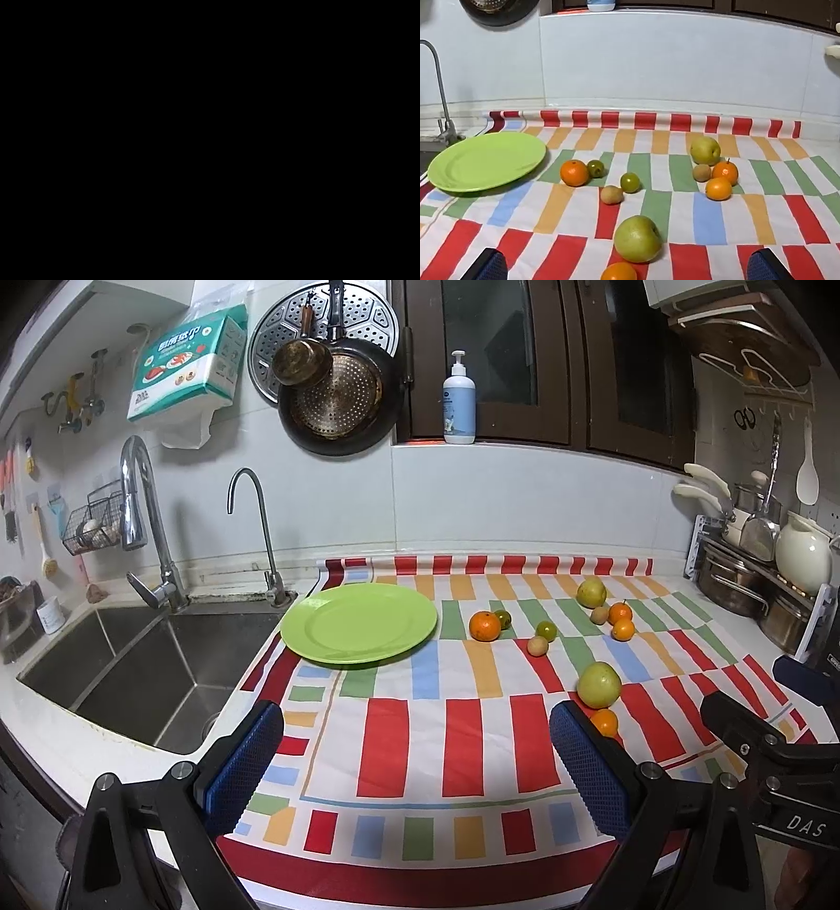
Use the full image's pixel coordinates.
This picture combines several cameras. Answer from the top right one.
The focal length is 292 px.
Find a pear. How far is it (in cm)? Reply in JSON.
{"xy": [705, 150], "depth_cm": 46.2}
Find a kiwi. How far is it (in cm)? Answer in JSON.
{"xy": [612, 194], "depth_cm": 38.3}
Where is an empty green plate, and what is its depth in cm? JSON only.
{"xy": [486, 167], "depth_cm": 46.9}
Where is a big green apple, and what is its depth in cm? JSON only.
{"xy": [638, 239], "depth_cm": 28.0}
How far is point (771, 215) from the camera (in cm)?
36.0
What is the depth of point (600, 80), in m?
0.604
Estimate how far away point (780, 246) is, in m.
0.307
